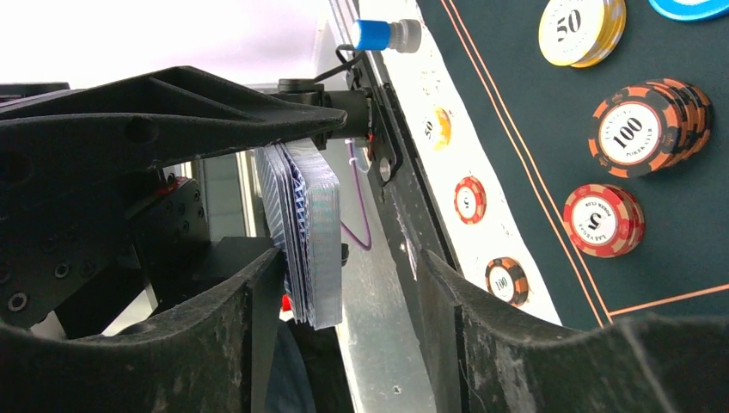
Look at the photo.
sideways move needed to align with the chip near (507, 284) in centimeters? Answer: 11.2 right
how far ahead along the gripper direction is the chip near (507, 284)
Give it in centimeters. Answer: 5.6
